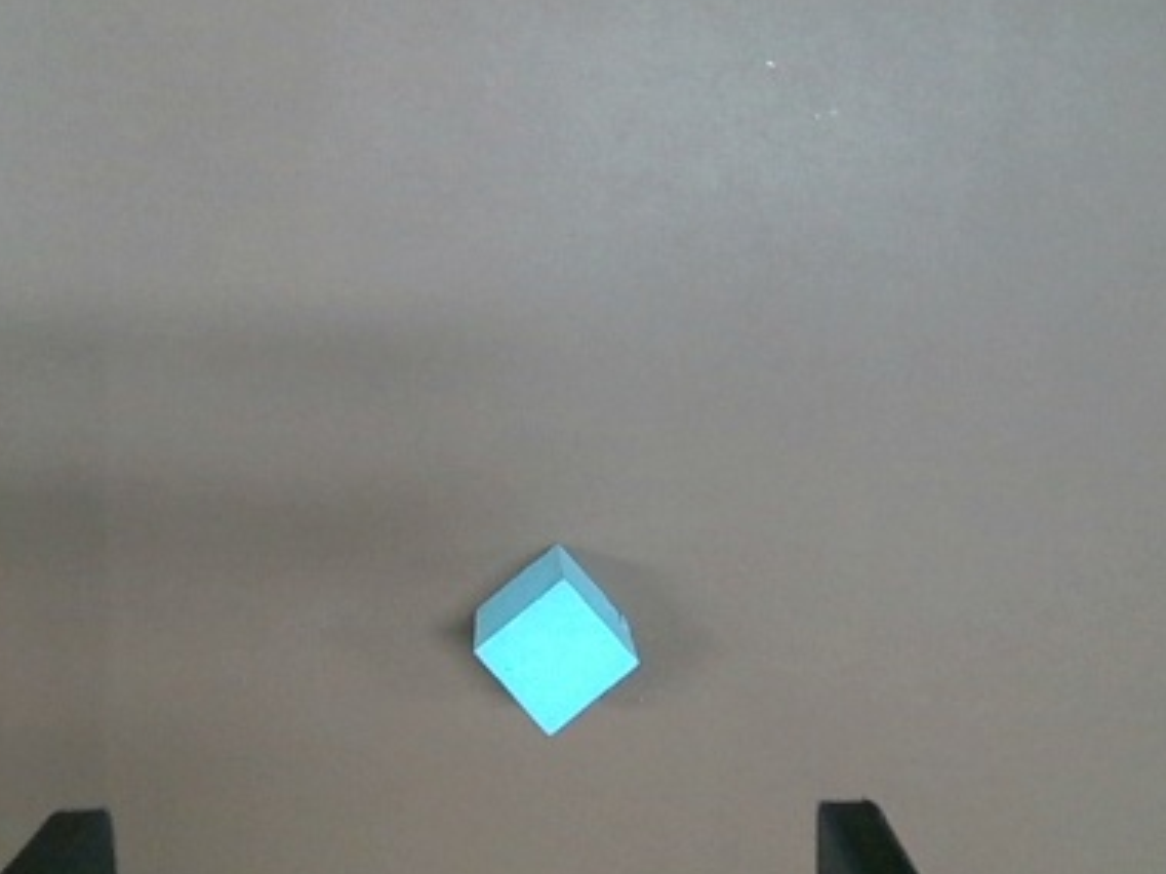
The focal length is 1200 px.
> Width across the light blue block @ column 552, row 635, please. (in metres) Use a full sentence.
The light blue block @ column 552, row 635 is approximately 0.07 m in width.
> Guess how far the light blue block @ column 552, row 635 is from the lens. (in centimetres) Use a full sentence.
Relative to the camera, the light blue block @ column 552, row 635 sits at a depth of 58 cm.
